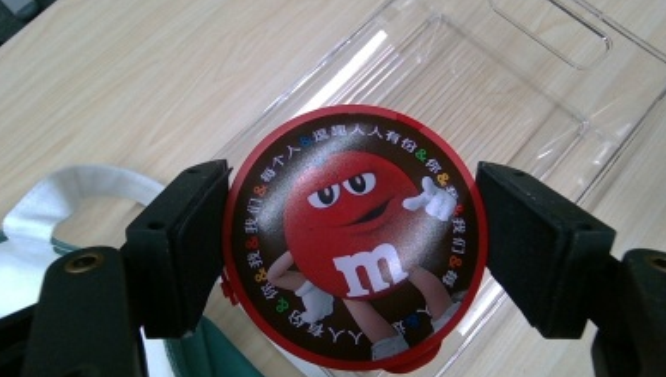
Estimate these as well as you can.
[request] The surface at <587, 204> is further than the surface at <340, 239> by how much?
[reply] 19.2 centimetres.
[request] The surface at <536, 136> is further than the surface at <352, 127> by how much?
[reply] 20.0 centimetres.
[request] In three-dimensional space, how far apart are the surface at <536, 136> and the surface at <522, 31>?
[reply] 9.4 centimetres.
